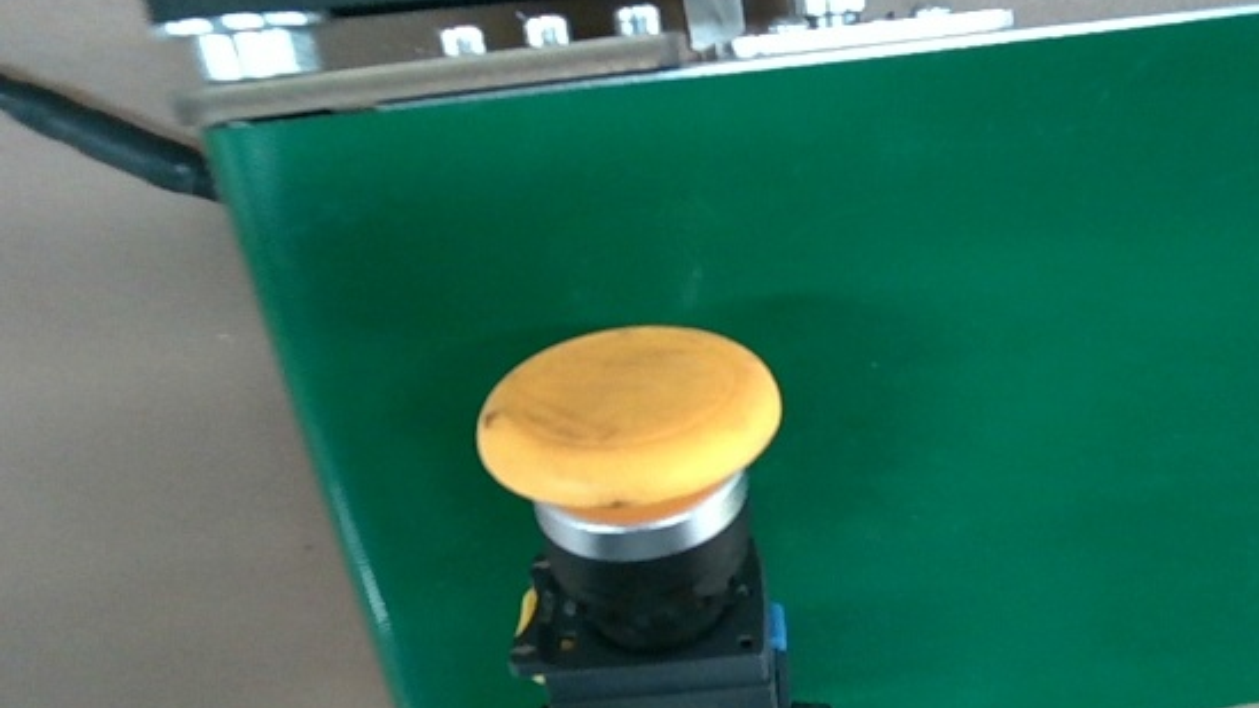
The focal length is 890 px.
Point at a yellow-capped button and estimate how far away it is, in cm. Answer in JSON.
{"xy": [624, 422], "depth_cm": 10.6}
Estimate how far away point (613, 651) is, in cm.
12.1
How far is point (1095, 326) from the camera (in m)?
0.163
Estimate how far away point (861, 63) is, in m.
0.142
